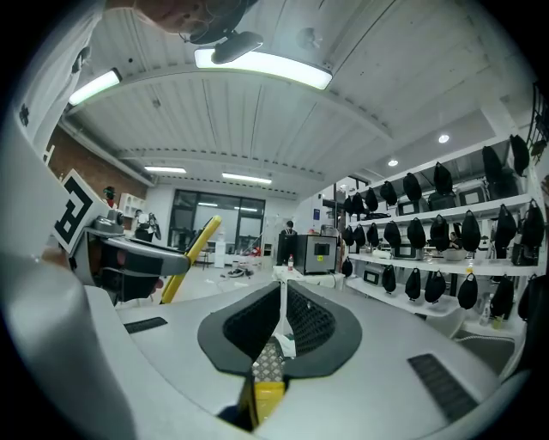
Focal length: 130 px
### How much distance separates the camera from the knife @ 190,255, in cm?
14.2 cm

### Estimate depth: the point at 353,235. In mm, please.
1426 mm

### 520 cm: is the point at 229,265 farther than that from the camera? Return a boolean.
false

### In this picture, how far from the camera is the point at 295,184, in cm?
396.1 cm

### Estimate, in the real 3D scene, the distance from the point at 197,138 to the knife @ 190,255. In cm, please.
289.7 cm

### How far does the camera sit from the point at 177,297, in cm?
158.0 cm

